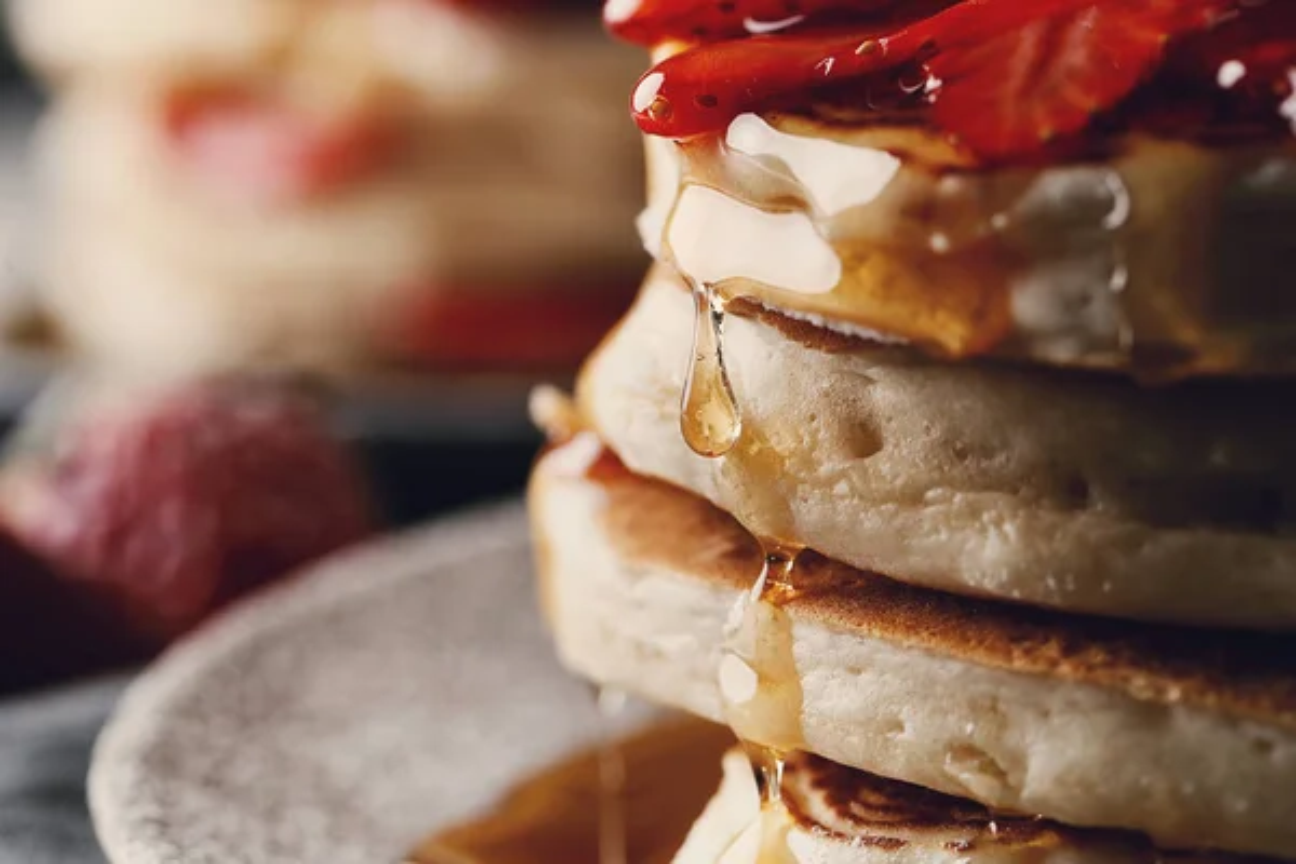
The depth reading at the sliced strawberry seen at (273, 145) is 423 millimetres.
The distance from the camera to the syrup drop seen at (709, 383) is 249 millimetres.
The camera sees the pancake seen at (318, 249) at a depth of 422 millimetres.
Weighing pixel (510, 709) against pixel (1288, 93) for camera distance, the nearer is pixel (1288, 93).
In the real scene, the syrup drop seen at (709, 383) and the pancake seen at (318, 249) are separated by 182 millimetres, point to point.
